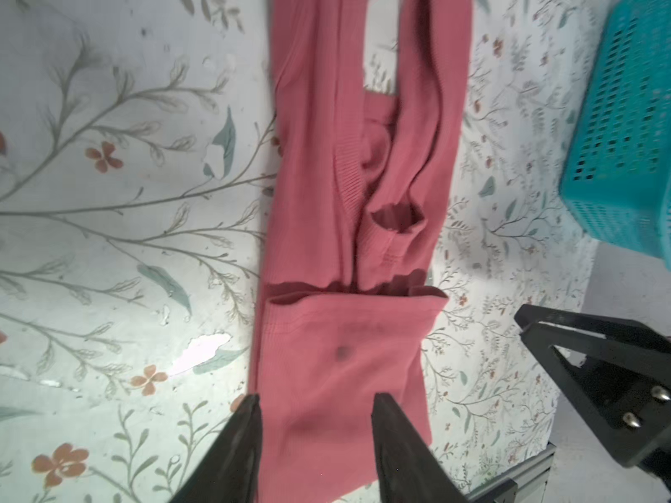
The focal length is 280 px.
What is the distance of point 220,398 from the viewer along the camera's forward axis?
0.165 metres

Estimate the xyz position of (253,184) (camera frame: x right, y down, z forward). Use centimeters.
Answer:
(-4.7, -3.5, 15.7)

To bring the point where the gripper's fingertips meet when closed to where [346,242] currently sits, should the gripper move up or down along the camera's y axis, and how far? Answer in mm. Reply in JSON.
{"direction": "up", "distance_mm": 55}

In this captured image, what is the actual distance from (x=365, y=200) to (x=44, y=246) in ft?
0.521

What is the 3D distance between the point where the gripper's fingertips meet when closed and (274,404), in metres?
0.090

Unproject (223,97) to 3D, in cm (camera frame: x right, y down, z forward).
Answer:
(-5.8, -7.4, 14.2)

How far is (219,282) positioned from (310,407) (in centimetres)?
9.4

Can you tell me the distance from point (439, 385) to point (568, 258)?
1.175ft

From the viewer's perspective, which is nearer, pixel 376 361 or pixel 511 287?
pixel 376 361

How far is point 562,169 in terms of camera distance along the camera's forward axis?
0.418 meters

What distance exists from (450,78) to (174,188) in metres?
0.196

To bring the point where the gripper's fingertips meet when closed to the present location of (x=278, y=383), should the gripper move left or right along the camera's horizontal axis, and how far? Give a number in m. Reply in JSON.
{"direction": "left", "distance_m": 0.029}

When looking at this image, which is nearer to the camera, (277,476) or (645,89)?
(277,476)

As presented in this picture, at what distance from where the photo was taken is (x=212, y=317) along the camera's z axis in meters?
0.155

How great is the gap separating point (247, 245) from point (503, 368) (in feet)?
1.327

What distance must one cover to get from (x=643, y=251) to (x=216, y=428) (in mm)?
619

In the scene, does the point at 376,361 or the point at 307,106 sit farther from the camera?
the point at 376,361

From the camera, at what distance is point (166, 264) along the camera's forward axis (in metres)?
0.137

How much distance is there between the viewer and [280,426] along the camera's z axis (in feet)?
0.571

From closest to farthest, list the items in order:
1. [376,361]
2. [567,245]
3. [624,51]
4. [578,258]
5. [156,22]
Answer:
1. [156,22]
2. [376,361]
3. [624,51]
4. [567,245]
5. [578,258]

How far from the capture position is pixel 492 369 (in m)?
0.386

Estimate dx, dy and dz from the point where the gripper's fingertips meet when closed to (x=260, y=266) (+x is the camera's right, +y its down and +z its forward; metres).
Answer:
(-0.040, -0.042, 0.073)

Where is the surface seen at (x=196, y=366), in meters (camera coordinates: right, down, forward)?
(-0.078, 0.060, 0.154)

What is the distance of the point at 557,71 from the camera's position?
36.1 cm

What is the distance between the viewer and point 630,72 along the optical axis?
0.375 m

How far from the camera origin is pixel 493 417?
1.346 ft

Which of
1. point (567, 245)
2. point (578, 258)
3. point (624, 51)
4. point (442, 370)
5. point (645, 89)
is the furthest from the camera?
point (578, 258)
